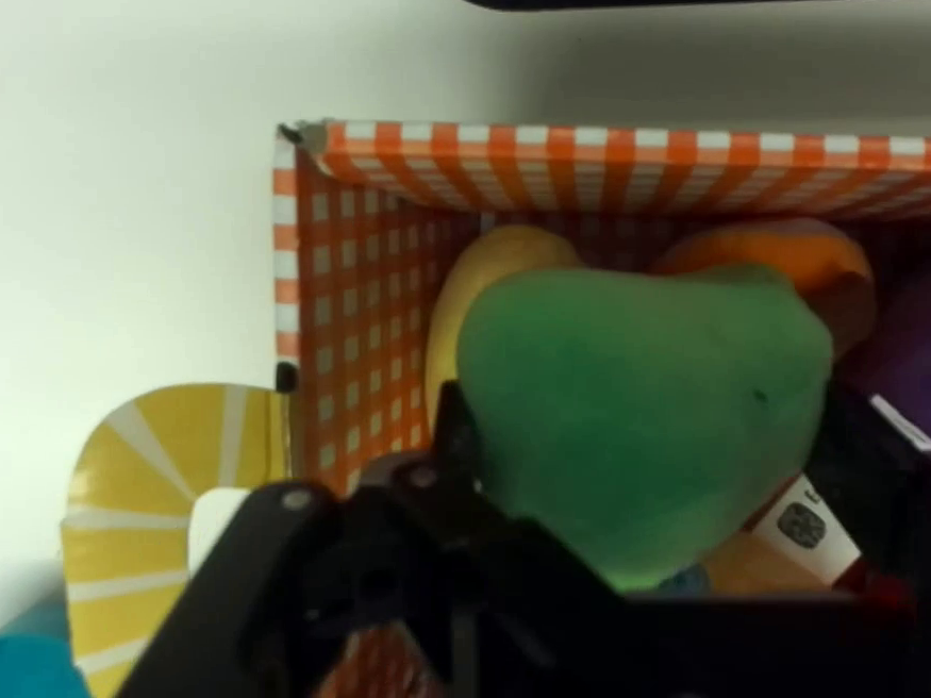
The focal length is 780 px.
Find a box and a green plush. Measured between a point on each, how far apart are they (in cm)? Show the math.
Box: at (462, 172), depth ≈ 15.4 cm
Green plush: at (646, 380), depth ≈ 13.9 cm
Gap in the image plane ≈ 5.2 cm
Depth gap = 15.4 − 13.9 = 1.5 cm
Distance = √(gap in the image plane² + depth gap²) = √(5.2² + 1.5²) = 5.4 cm
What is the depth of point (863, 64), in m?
0.220
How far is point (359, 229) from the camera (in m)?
0.172
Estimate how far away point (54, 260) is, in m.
0.272
